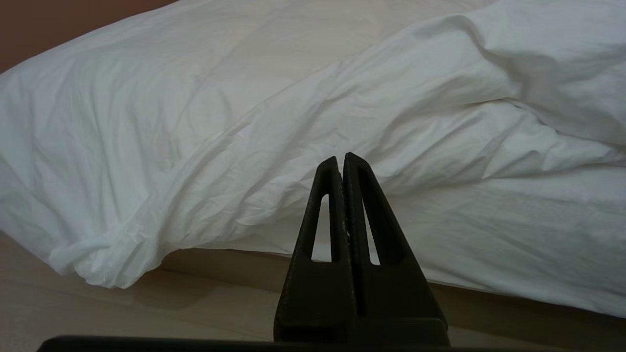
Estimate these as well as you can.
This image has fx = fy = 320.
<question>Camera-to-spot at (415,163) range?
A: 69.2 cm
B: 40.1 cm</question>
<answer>B</answer>
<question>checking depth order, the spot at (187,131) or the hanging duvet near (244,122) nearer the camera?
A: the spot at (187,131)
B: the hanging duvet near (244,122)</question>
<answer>B</answer>
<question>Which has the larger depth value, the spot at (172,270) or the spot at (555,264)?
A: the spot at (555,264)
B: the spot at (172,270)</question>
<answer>B</answer>
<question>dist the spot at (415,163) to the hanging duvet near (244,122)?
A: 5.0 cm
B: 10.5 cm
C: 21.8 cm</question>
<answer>C</answer>
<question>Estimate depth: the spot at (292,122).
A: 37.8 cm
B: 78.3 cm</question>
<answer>A</answer>
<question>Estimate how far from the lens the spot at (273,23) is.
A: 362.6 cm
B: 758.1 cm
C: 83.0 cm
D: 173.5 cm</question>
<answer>C</answer>
